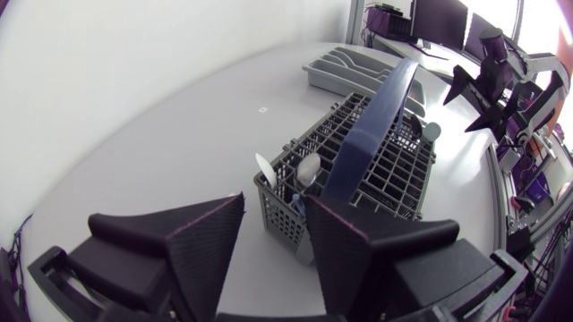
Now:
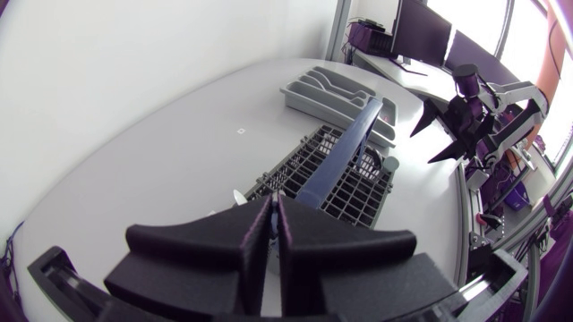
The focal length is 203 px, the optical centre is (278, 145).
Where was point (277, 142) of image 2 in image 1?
[303, 120]
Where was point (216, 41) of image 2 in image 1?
[232, 24]
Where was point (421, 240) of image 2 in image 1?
[462, 225]
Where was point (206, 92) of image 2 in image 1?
[224, 75]
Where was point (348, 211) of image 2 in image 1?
[393, 182]
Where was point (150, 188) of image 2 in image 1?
[163, 171]
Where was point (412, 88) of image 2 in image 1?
[435, 70]
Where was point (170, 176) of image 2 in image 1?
[185, 158]
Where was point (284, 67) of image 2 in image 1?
[304, 50]
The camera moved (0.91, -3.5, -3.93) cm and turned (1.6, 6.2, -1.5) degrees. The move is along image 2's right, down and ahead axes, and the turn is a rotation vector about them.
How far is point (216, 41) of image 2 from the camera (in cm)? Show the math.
Same point in image 1: (232, 24)
Lens distortion: too large to triangulate
Estimated depth ≈ 61.4 cm
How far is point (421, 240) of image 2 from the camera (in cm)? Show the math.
Same point in image 1: (462, 225)
Lens distortion: too large to triangulate
Estimated depth ≈ 30.8 cm
